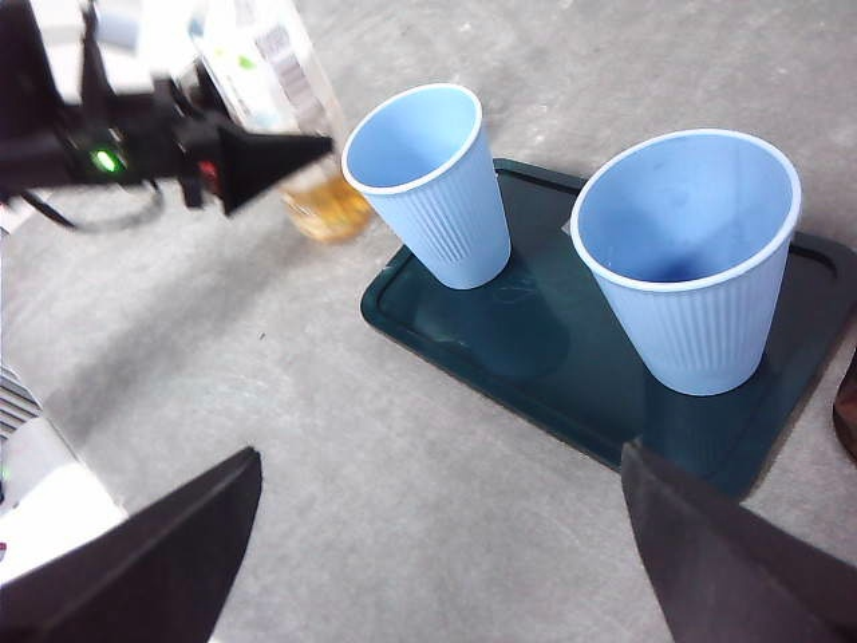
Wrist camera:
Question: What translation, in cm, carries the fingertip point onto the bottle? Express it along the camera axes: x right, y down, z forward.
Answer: -10.6, -18.6, 22.4

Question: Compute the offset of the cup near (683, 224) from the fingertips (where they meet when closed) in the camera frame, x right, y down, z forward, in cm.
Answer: 11.6, -7.5, 16.6

